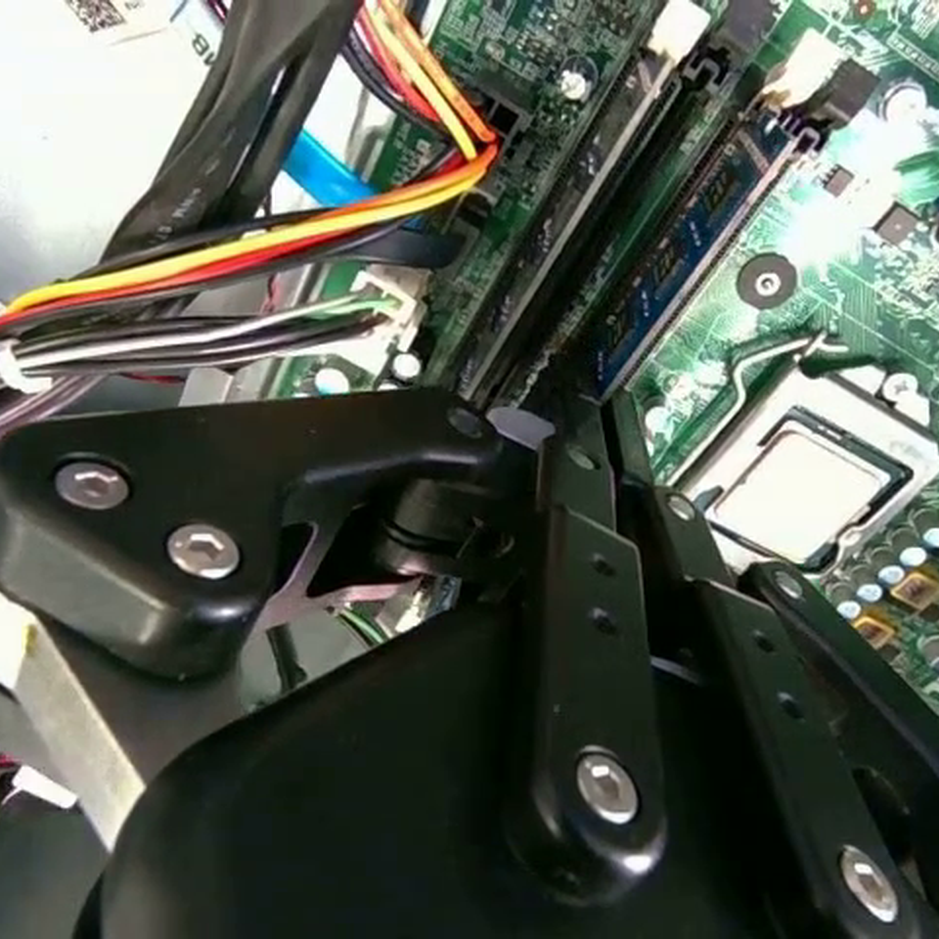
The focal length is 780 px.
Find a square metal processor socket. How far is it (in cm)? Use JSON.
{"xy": [806, 488], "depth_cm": 18.2}
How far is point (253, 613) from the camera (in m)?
0.073
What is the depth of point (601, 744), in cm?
6.9
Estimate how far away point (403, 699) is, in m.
0.073
